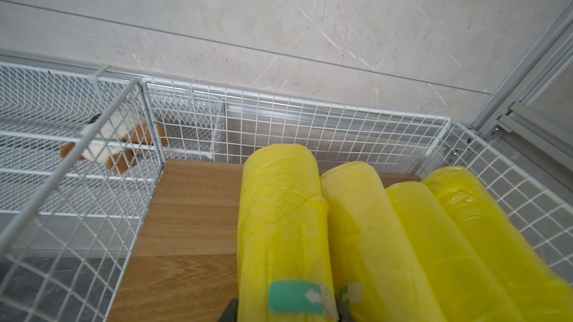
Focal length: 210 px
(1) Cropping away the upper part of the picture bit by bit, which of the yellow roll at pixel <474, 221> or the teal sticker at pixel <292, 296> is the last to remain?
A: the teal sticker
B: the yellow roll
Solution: A
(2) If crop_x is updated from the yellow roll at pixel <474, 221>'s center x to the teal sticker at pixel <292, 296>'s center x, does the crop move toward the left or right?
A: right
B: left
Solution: B
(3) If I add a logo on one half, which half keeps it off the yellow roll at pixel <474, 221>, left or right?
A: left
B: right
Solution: A
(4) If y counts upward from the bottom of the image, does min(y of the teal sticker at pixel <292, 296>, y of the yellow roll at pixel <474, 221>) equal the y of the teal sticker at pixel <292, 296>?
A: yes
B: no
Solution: A
